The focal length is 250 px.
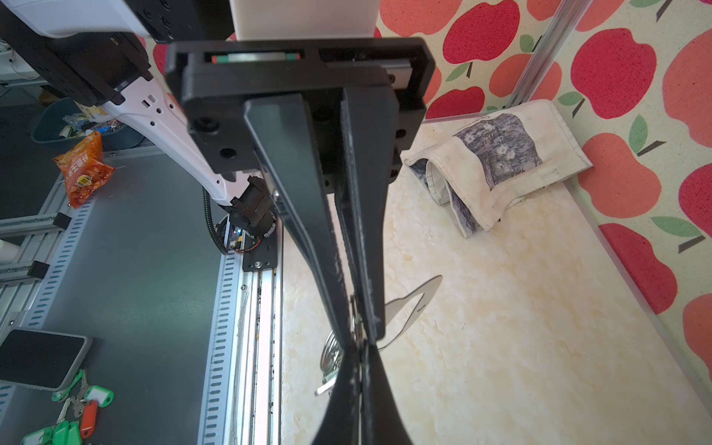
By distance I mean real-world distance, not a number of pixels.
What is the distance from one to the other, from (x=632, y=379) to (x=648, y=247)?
0.240 m

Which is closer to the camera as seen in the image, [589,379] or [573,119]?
[589,379]

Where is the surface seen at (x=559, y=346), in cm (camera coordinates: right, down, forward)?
(37.3, 22.9, 46.1)

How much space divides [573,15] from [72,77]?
0.902 metres

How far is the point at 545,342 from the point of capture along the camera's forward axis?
464 mm

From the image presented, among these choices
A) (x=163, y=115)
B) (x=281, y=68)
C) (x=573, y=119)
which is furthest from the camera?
(x=573, y=119)

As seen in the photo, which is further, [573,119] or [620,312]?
[573,119]

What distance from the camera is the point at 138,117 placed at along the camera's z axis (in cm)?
31.3

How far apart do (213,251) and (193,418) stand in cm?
28.6

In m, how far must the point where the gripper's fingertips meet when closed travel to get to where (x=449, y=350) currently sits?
0.442

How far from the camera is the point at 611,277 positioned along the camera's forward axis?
0.519 m

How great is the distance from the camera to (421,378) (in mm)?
440

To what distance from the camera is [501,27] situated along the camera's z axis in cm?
60.0

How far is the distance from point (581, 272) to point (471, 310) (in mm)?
256

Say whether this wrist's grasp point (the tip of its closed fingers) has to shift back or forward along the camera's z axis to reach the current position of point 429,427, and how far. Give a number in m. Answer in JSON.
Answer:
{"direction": "forward", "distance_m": 0.313}

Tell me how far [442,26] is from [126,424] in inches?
37.65

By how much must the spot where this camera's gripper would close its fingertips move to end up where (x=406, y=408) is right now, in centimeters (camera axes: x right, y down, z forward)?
(8.2, 25.5, 32.6)

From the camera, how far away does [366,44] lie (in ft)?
0.278

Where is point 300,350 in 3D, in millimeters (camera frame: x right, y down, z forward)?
(-108, 237, 465)

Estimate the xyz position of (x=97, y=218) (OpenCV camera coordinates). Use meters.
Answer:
(-0.628, 0.010, 0.598)

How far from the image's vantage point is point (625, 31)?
0.487 m

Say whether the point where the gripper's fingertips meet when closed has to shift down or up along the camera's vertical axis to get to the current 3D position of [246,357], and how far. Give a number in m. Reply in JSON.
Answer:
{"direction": "down", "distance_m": 0.196}

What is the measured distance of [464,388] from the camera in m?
0.433

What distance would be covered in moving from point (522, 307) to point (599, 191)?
0.331 meters

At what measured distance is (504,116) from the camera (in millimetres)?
605

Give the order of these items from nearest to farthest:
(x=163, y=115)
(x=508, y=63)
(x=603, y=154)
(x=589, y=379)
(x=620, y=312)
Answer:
(x=163, y=115), (x=589, y=379), (x=620, y=312), (x=603, y=154), (x=508, y=63)
